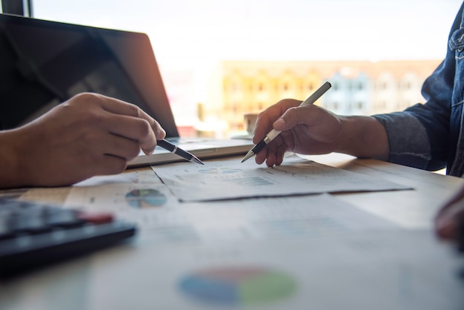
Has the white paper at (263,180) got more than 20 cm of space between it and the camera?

yes

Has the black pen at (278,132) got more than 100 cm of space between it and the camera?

no

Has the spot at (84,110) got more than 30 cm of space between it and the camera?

yes

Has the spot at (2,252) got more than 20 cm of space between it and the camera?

yes

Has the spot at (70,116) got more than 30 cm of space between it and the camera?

yes

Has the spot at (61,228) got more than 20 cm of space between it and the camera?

yes

